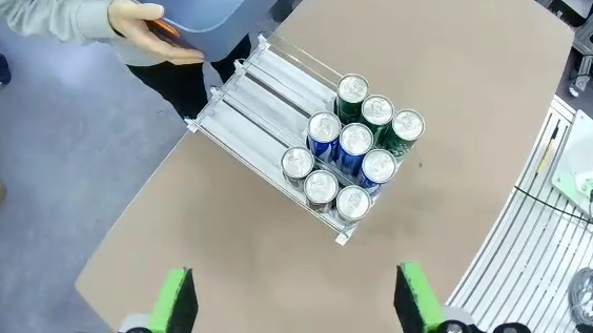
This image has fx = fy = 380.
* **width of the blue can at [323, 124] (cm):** 5
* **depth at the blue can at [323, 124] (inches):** 23
